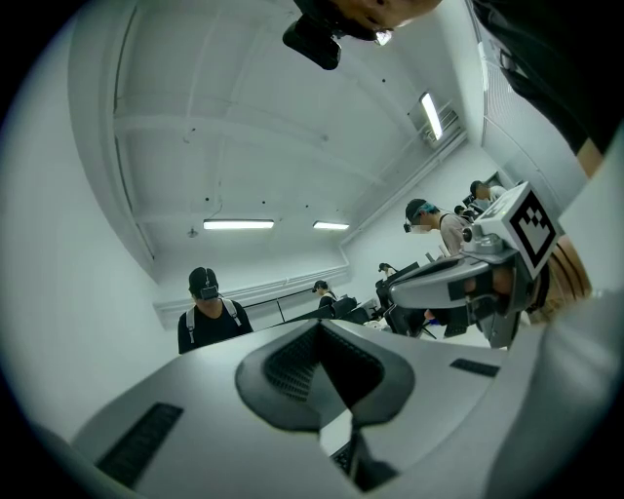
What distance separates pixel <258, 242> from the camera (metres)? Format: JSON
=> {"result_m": 3.75}
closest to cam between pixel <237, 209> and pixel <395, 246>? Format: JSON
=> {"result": "pixel <237, 209>"}
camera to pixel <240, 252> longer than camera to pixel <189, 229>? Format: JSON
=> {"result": true}
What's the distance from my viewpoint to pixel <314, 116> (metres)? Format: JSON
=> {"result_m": 1.78}
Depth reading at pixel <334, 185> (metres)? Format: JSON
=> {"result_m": 3.27}
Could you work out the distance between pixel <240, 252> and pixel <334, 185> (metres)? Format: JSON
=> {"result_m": 2.84}
